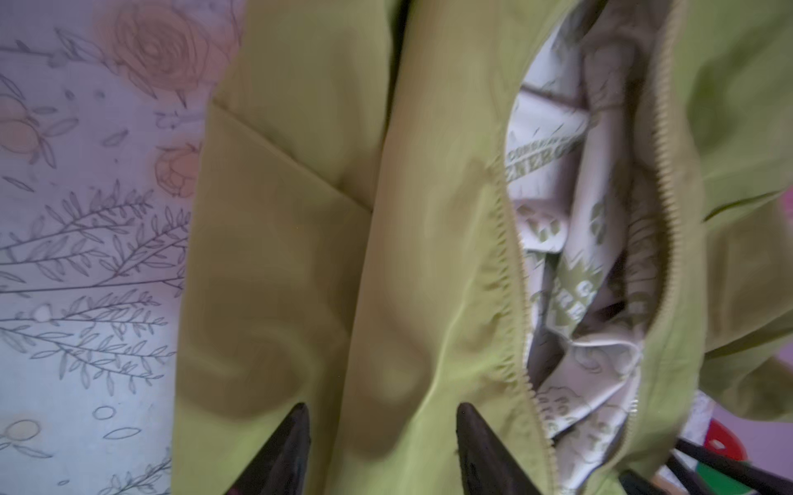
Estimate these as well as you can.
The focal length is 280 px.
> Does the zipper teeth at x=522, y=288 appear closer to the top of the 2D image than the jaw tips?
Yes
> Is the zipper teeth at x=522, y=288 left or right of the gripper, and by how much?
Right 7 cm
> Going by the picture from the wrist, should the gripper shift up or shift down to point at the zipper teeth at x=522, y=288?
Up
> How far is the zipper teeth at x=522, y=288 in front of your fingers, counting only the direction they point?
Around 5 cm
